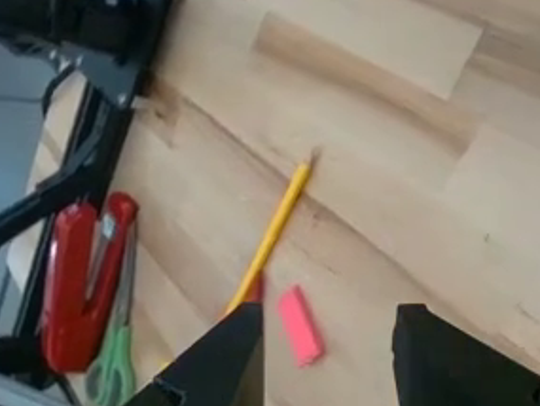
quick check: pixel (489, 194) or pixel (213, 226) closer to cam?
Pixel (489, 194).
camera to pixel (385, 367) distance pls
355 millimeters.
What is the true 3D distance from pixel (357, 0) to pixel (432, 351)?
346 millimeters.
Let me know the depth of pixel (357, 0).
395 millimeters.
